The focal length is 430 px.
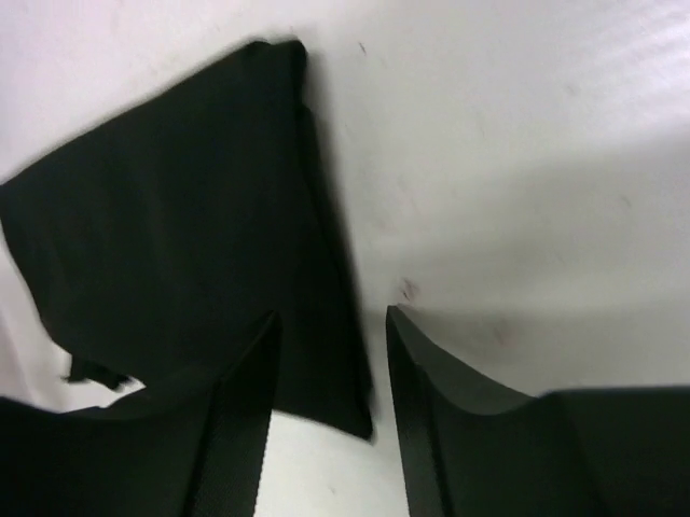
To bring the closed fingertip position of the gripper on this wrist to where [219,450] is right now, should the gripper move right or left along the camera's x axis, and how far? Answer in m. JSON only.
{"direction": "left", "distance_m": 0.020}

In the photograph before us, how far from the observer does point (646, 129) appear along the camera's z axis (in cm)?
9.3

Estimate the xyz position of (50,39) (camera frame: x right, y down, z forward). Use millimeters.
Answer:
(-189, -142, 267)

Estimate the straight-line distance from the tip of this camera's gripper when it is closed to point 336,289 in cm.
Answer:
1.2

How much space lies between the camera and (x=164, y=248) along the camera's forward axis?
20.3cm

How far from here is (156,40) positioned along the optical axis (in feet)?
0.646

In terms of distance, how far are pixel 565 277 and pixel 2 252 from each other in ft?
1.876

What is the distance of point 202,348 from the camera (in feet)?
0.661

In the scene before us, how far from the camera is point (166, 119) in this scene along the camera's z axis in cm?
18.3

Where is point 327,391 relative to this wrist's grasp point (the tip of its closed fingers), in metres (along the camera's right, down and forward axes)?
(-0.003, 0.032, 0.020)

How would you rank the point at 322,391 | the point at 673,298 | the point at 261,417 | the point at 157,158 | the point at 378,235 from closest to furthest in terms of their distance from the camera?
the point at 673,298 < the point at 261,417 < the point at 378,235 < the point at 322,391 < the point at 157,158

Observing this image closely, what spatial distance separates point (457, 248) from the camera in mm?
128

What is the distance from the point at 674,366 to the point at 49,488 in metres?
0.124

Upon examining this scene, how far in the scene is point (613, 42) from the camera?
0.093m

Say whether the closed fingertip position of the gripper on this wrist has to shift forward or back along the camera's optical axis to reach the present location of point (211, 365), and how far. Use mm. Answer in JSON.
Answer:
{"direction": "back", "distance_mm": 54}

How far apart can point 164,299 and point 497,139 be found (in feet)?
0.570

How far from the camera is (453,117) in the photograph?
0.391 ft

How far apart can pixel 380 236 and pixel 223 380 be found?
7.6 centimetres

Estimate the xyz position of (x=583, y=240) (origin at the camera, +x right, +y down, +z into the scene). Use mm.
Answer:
(60, -5, 106)

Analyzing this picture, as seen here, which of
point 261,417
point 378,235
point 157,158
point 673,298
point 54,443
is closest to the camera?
point 54,443

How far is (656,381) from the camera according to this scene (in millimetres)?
104

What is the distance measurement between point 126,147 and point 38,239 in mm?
137

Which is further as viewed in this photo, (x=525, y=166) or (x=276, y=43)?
(x=276, y=43)

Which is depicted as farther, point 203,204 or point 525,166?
point 203,204

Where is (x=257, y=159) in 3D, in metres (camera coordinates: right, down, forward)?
(-0.033, -0.038, 0.157)

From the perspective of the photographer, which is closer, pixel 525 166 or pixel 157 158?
pixel 525 166

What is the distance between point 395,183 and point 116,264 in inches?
6.95
